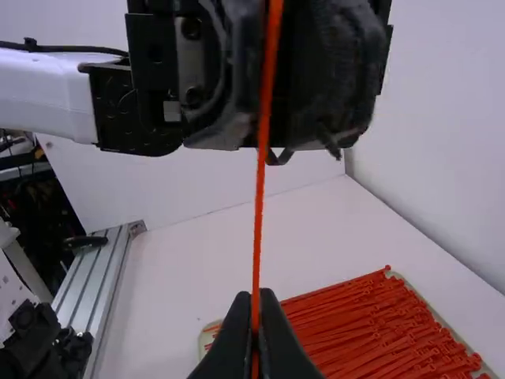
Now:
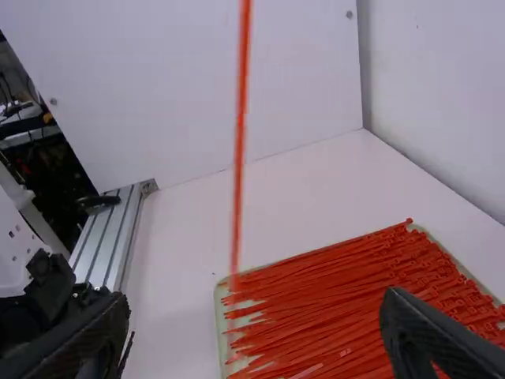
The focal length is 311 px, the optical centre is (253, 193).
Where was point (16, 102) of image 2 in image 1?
[8, 137]
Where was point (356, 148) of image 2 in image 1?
[338, 194]
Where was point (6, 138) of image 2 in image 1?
out of view
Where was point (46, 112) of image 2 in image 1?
[39, 149]
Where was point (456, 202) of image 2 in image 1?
[431, 249]
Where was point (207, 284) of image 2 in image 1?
[191, 330]
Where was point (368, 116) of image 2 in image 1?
[350, 163]
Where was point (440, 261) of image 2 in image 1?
[417, 309]
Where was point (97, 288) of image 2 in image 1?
[80, 334]
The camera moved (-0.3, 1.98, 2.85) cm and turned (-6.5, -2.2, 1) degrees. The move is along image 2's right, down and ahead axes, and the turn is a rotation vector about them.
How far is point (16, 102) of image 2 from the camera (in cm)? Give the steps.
Same point in image 1: (8, 137)
Lens distortion: small
Without the rotation = (8, 137) rotated by (6.5, 2.2, -1) degrees = (20, 106)
Parallax in x = 20 - 16 = 4 px, too small to triangulate
Depth by eye ≈ 170.5 cm
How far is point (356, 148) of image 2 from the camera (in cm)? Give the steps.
Same point in image 1: (338, 194)
Lens distortion: small
Without the rotation = (338, 194) rotated by (6.5, 2.2, -1) degrees = (351, 157)
Parallax in y = 157 - 148 = 9 px, too small to triangulate
Depth by eye ≈ 81.3 cm
